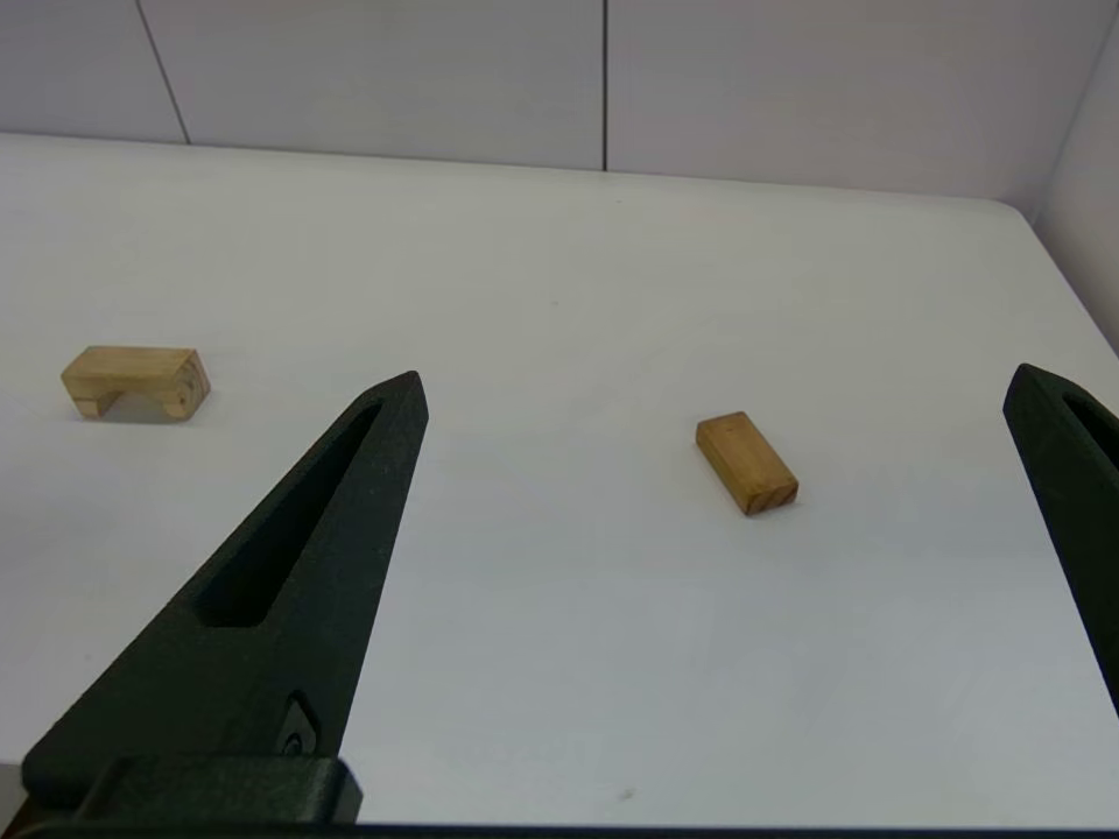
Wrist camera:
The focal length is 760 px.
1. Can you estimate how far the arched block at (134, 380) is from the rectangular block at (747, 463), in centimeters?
The arched block at (134, 380) lies at a distance from the rectangular block at (747, 463) of about 31.5cm.
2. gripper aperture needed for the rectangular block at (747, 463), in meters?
The estimated width of the rectangular block at (747, 463) is 0.031m.
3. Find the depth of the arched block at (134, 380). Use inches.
The estimated depth of the arched block at (134, 380) from the camera is 15.1in.
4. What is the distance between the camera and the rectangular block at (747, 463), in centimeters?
The rectangular block at (747, 463) appears at a camera distance of 36.8cm.
